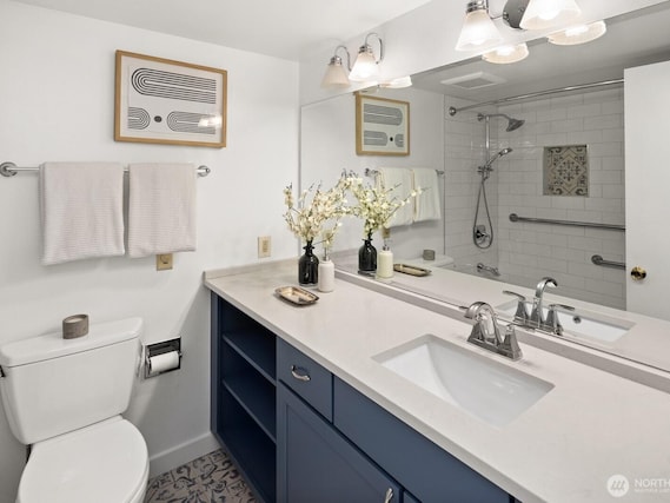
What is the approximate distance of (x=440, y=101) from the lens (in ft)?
5.14

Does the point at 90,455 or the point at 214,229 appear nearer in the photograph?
the point at 90,455

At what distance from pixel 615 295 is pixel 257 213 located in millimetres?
1645

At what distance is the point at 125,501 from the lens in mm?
1200

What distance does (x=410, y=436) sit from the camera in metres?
0.90

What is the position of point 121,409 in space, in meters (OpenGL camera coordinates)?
(-0.87, -0.65, -1.66)

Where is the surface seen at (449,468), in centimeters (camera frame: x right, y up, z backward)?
(23, -44, -82)

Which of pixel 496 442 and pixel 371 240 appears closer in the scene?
pixel 496 442

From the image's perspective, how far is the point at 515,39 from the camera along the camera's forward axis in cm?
125

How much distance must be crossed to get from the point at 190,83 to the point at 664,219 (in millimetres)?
1893

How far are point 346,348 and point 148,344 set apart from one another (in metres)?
1.17

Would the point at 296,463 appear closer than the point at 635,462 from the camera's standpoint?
No

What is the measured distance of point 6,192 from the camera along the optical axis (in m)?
1.55

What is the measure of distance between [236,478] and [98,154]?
1.61 metres

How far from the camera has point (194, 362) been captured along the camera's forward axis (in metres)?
2.08

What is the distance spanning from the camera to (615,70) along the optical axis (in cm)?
108

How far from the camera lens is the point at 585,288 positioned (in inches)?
47.5

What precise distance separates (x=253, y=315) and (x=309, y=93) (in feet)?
4.19

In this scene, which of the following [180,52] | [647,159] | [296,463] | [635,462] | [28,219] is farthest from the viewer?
[180,52]

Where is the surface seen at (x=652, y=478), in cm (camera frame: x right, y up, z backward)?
(55, -39, -69)

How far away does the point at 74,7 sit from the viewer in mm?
1580

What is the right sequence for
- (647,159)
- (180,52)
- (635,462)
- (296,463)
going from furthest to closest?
1. (180,52)
2. (296,463)
3. (647,159)
4. (635,462)

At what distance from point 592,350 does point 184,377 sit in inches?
70.6
